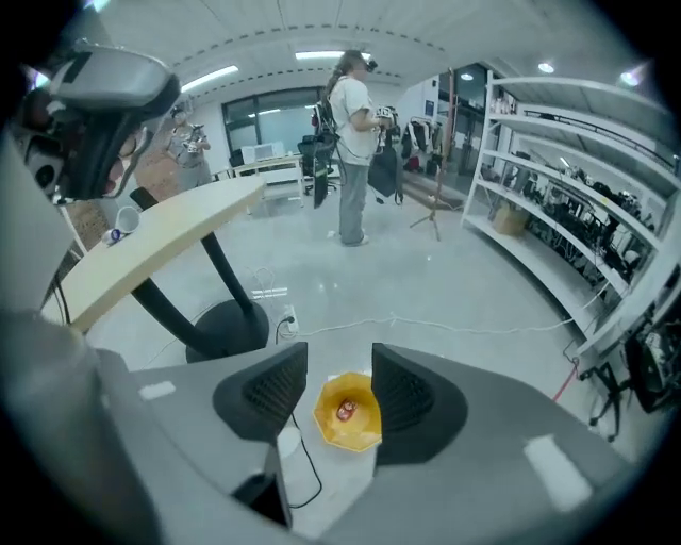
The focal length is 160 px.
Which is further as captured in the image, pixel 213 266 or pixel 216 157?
pixel 216 157

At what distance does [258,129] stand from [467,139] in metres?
6.549

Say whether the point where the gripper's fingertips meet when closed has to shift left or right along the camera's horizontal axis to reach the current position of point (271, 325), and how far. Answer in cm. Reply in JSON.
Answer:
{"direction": "left", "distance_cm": 40.0}

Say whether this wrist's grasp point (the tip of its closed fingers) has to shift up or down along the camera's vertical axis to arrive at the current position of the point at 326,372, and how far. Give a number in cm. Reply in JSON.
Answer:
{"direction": "down", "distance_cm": 43.4}

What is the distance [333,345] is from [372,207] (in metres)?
2.083

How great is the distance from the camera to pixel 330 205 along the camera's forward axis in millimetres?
2390

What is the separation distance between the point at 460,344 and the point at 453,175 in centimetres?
584.3

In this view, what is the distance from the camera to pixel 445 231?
172.1 cm

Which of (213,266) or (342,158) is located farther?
(213,266)

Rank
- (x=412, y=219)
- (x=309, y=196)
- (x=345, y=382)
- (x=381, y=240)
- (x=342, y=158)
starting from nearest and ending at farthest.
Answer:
(x=345, y=382) < (x=342, y=158) < (x=381, y=240) < (x=412, y=219) < (x=309, y=196)

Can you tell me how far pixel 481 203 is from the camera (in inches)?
73.38

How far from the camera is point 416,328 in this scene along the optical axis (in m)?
0.835

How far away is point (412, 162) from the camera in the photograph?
3.747m

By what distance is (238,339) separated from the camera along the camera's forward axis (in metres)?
0.783

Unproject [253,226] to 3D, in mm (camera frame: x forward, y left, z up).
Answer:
(1969, 1172, 564)

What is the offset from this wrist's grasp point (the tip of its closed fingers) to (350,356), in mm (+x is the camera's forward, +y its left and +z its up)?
(633, -51, -380)

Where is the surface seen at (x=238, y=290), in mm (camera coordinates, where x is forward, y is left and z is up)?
(854, 604, -128)

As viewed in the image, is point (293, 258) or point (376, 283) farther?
point (293, 258)

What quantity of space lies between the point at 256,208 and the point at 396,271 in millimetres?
2597

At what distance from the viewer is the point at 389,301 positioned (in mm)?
990

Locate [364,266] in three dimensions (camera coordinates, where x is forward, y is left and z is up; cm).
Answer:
(126.3, -18.0, 1.4)

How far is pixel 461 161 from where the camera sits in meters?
4.158

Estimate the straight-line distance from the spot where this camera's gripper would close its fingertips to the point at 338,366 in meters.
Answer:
0.724

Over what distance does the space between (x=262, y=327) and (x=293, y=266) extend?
0.565m

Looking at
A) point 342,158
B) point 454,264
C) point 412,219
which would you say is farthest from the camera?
point 412,219

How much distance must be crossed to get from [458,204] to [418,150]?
246.6 cm

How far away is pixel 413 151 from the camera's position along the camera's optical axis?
3555 mm
